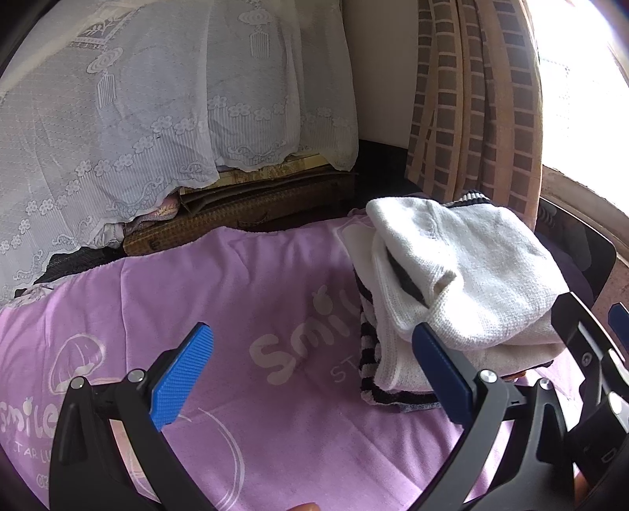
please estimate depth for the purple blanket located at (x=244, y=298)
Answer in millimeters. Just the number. 336
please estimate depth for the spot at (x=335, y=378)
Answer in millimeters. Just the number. 257
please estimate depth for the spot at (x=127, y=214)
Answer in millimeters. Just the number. 455
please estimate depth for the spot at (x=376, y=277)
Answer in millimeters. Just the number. 184
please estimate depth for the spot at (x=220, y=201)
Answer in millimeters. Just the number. 589
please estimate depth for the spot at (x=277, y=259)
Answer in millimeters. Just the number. 392
